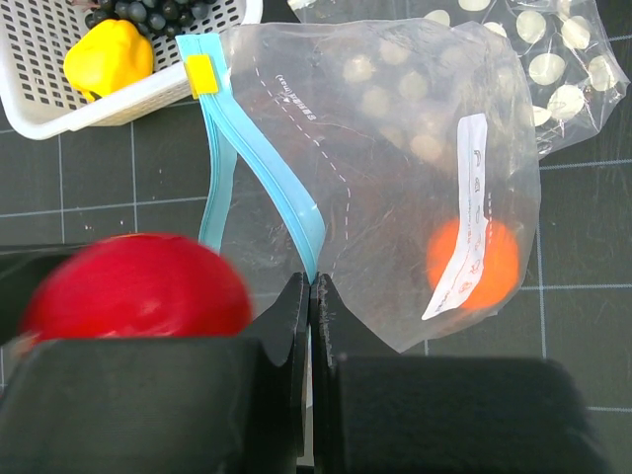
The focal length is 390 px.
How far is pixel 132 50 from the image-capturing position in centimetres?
38.8

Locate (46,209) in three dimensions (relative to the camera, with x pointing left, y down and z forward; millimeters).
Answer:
(334, -33, 472)

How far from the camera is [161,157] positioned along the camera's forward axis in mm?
436

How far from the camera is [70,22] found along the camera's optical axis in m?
0.44

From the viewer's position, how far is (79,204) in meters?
0.46

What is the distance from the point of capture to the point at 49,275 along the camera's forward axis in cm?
14.8

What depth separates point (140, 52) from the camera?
15.71 inches

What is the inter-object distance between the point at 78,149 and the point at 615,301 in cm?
58.7

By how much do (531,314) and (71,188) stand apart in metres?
0.52

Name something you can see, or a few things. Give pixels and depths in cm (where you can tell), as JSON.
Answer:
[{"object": "yellow slider", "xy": [202, 75]}, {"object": "white basket", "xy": [119, 104], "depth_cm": 32.5}, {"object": "teal zipper", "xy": [297, 211]}, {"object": "orange", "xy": [502, 259]}]

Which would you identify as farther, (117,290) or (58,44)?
(58,44)

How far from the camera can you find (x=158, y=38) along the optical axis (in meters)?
0.43

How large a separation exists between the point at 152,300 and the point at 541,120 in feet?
1.19

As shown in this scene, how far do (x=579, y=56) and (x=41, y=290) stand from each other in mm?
422

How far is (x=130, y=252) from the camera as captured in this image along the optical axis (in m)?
0.13

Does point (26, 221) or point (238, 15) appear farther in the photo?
point (26, 221)

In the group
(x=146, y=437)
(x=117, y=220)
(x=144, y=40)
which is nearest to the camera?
(x=146, y=437)

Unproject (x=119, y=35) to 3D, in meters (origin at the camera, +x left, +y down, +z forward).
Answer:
(0.195, -0.199, 0.378)
